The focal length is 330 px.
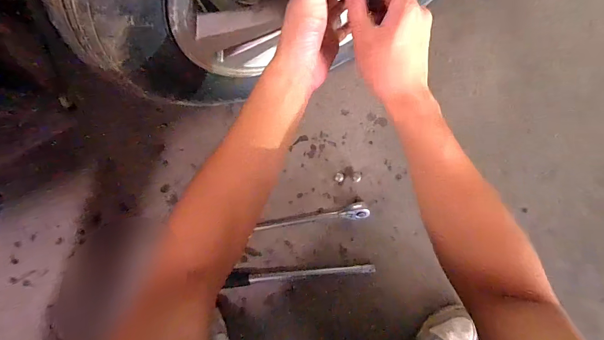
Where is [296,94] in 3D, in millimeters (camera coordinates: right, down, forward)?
(-6, -82, 360)

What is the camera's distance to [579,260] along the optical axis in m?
0.747

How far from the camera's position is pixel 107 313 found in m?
0.778

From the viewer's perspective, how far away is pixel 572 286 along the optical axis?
749 millimetres

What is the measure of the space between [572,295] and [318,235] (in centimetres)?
59.0

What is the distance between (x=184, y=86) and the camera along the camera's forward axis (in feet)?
1.571

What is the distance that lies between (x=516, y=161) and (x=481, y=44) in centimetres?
29.2

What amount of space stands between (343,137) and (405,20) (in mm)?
433

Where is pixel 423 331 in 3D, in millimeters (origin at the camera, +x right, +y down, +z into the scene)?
(255, 339, 690)

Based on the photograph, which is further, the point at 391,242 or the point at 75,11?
the point at 391,242

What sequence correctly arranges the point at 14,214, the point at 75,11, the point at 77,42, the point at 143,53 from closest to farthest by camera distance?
the point at 75,11 < the point at 77,42 < the point at 143,53 < the point at 14,214

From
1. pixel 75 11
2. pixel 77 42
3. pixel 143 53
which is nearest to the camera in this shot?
pixel 75 11

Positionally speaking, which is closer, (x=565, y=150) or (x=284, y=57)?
(x=284, y=57)

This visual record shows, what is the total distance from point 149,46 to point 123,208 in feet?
1.797

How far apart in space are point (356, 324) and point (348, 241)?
0.179 m

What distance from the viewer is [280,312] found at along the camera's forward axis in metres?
0.745

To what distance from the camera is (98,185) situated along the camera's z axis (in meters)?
0.730

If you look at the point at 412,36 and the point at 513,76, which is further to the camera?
the point at 513,76

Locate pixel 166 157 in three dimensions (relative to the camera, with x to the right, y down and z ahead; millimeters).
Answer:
(-326, -30, 794)

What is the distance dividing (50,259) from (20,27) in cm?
57.3

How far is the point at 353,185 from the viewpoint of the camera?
74.6 centimetres

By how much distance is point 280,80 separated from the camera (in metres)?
0.352

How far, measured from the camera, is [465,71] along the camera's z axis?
0.812 m
